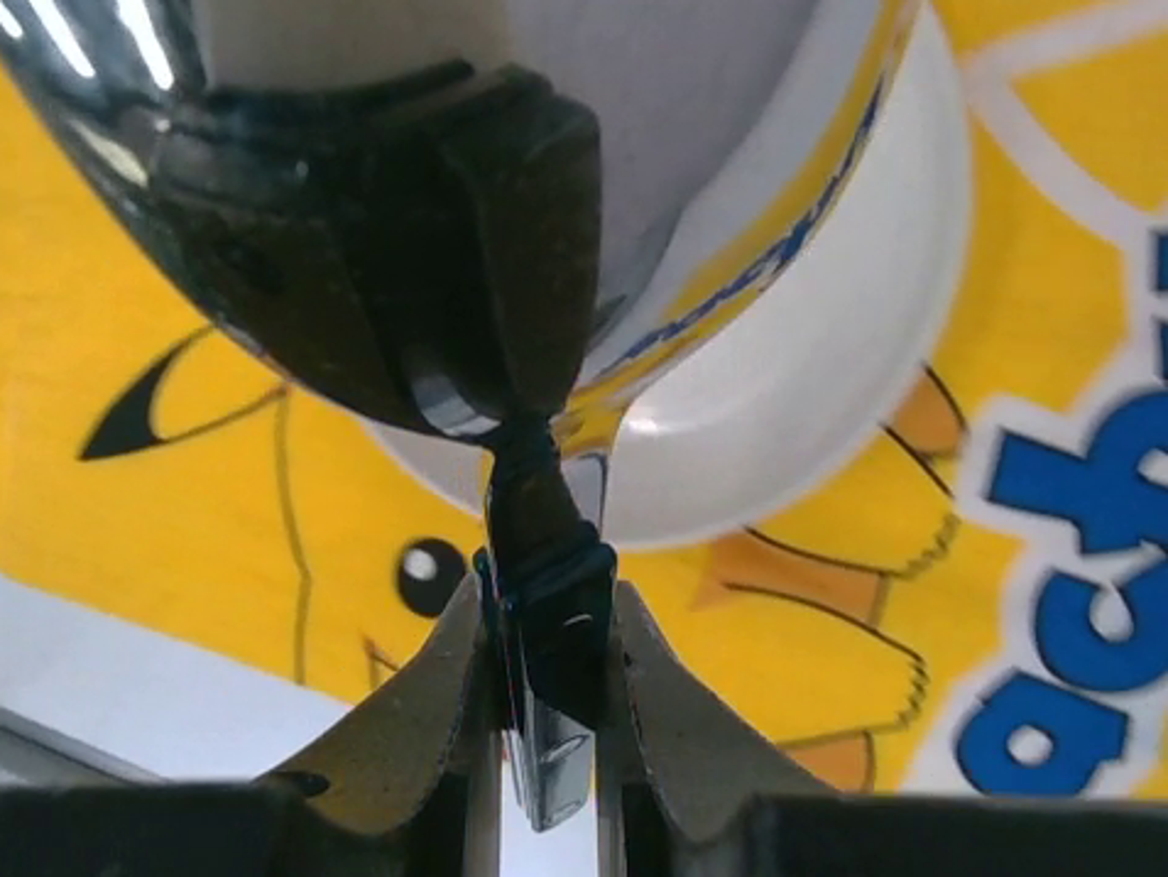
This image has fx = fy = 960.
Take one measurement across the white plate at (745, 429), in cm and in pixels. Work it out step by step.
Actual size ≈ 13.9 cm
Edges: (661, 546), (967, 132)
Apparent size = √((967 - 661)² + (546 - 132)²) = 515 px
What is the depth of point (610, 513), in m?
0.296
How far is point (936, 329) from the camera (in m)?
0.253
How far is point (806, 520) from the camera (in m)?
0.296
